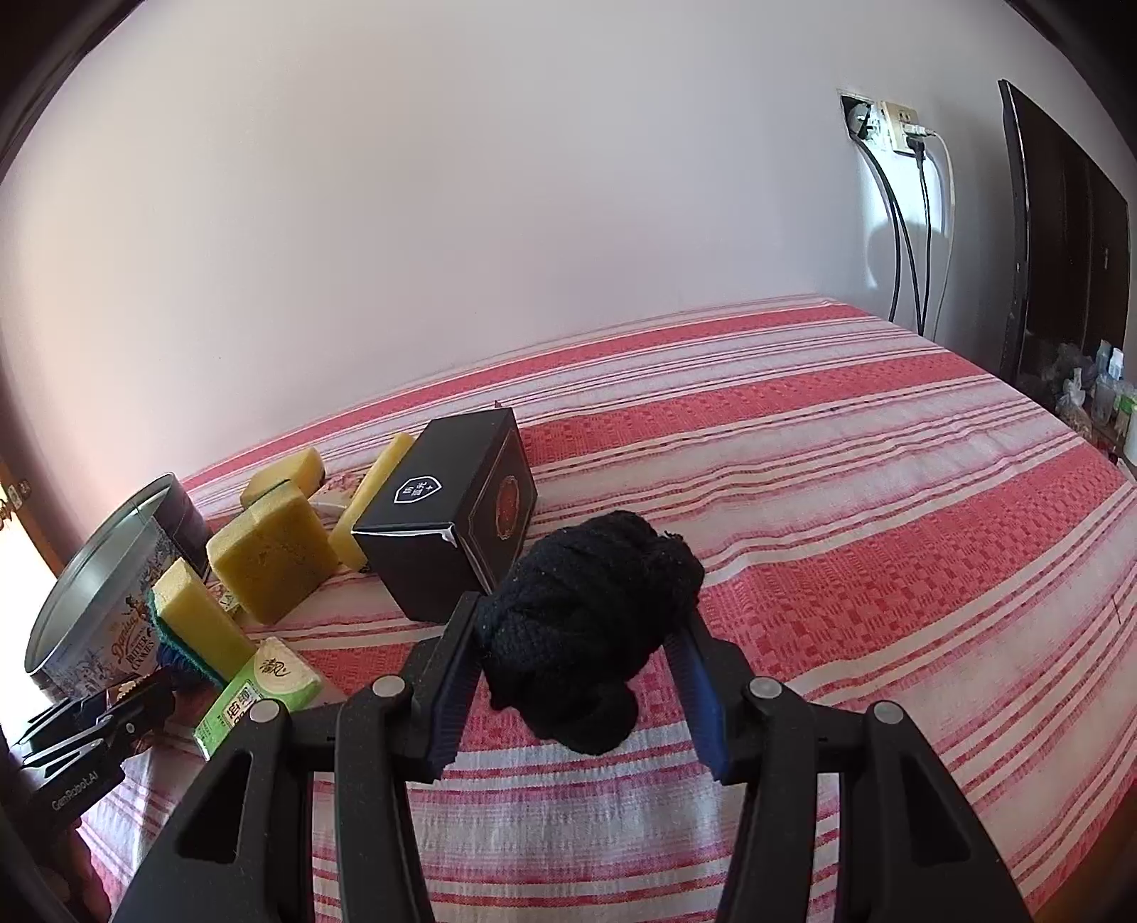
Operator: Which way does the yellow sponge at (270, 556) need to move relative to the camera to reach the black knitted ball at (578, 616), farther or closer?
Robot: closer
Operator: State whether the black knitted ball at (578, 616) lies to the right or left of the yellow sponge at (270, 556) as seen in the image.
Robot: right
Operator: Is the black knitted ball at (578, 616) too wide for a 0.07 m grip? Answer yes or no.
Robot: No
